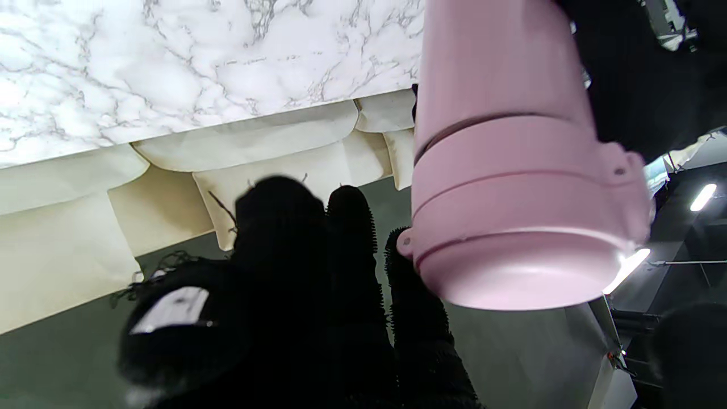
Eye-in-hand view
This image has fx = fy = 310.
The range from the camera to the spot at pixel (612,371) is 117.8 cm.
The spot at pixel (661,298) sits 301.3 cm from the camera.
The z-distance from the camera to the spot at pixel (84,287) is 42.5 cm.
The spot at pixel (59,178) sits 42.2 cm from the camera.
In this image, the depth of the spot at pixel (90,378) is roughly 40.4 cm.
